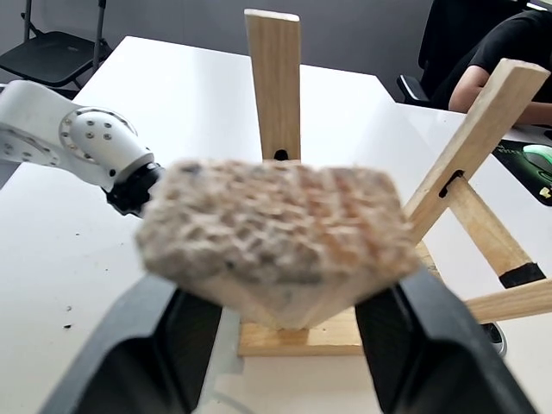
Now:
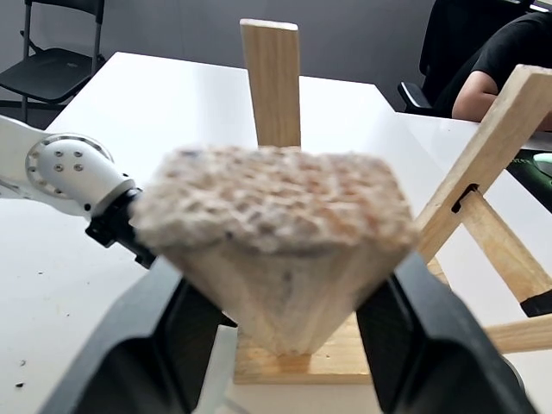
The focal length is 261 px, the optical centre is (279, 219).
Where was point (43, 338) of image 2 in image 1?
[86, 289]
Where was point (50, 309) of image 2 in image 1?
[90, 265]
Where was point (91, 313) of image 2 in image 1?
[127, 269]
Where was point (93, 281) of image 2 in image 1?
[126, 243]
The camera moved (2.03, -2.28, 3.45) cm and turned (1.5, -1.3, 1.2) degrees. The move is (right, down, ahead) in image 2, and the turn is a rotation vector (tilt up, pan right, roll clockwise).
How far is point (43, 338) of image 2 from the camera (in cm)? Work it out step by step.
In image 1: (86, 289)
Lens distortion: small
With the camera's turn undone = (86, 289) rotated by (-1.5, 1.3, -1.2) degrees = (95, 299)
Parallax in x = 95 - 43 = 52 px
Pixels from centre = 95 - 279 = -184 px
Depth = (focal length * move right - pixels from centre * move ahead) / parallax = (261 * 2.03 - (-184) * 3.45) / 52 = (529.83 - (-634.8)) / 52 = 1164.63 / 52 = 22.4 cm
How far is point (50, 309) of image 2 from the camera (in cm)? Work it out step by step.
In image 1: (90, 265)
Lens distortion: small
With the camera's turn undone = (90, 265) rotated by (-1.5, 1.3, -1.2) degrees = (99, 275)
Parallax in x = 99 - 50 = 49 px
Pixels from centre = 99 - 279 = -180 px
Depth = (focal length * move right - pixels from centre * move ahead) / parallax = (261 * 2.03 - (-180) * 3.45) / 49 = (529.83 - (-621)) / 49 = 1150.83 / 49 = 23.5 cm
